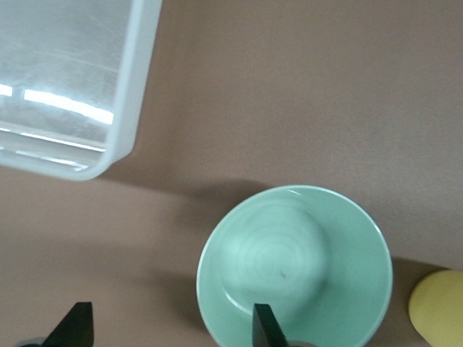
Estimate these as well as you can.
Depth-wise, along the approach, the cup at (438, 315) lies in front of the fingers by 5 centimeters.
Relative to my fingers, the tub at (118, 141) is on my left.
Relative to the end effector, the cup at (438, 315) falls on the right.
